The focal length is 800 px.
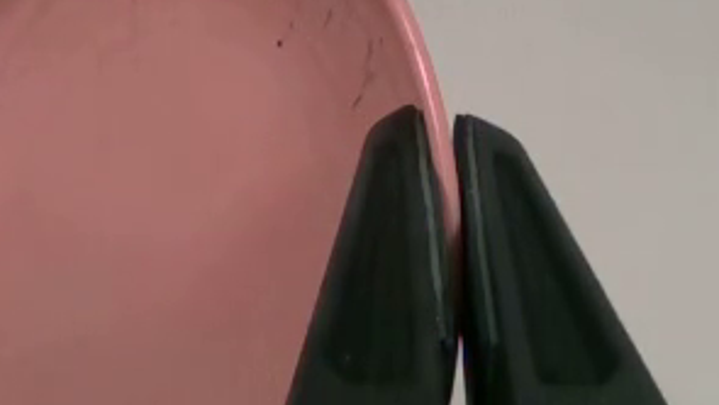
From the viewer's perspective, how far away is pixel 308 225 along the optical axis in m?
0.15

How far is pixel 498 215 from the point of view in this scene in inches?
4.14

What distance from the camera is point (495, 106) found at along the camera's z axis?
57.4 centimetres

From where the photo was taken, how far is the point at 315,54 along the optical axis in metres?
0.16

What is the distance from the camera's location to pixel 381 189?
0.11 metres

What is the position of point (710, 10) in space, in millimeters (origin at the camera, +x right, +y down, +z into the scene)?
(289, -158, 644)

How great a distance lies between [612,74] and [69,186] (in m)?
0.51

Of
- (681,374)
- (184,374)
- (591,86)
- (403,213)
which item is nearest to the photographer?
(403,213)

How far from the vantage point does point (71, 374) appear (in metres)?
0.18

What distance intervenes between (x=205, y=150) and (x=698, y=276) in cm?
40.8

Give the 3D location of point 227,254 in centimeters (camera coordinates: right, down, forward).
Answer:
(-2.7, 1.0, 16.6)

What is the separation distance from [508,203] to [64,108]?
129mm

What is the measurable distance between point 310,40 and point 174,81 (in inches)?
1.50

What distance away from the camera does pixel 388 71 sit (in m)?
0.14

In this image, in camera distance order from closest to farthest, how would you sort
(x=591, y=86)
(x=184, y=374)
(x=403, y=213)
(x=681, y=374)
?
(x=403, y=213) < (x=184, y=374) < (x=681, y=374) < (x=591, y=86)

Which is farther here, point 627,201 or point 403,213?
point 627,201

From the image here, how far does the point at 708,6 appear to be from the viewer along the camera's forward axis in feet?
2.12

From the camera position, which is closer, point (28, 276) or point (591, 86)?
point (28, 276)

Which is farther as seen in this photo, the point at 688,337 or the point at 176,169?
the point at 688,337

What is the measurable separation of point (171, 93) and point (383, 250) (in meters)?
0.09

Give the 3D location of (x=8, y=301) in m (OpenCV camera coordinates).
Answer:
(-0.085, 0.024, 0.196)

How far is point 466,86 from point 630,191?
138mm

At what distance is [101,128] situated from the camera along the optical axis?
189 mm
